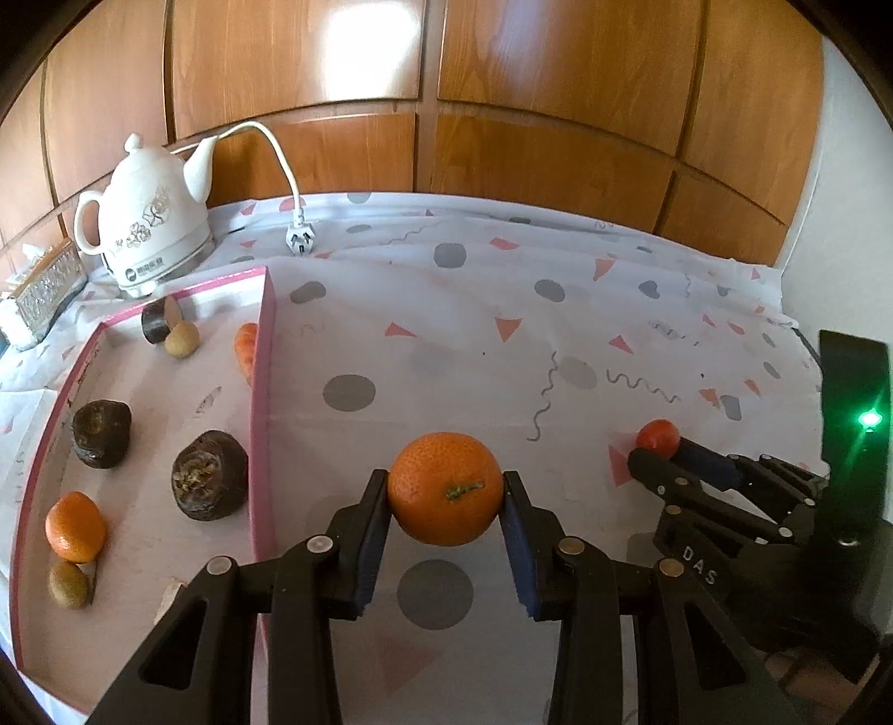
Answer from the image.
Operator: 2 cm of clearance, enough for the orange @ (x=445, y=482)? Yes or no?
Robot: No.
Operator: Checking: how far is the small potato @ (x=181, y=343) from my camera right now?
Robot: 18.6 cm.
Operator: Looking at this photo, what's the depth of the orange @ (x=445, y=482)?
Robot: 9.6 cm.
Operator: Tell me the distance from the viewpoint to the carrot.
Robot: 18.7 cm.
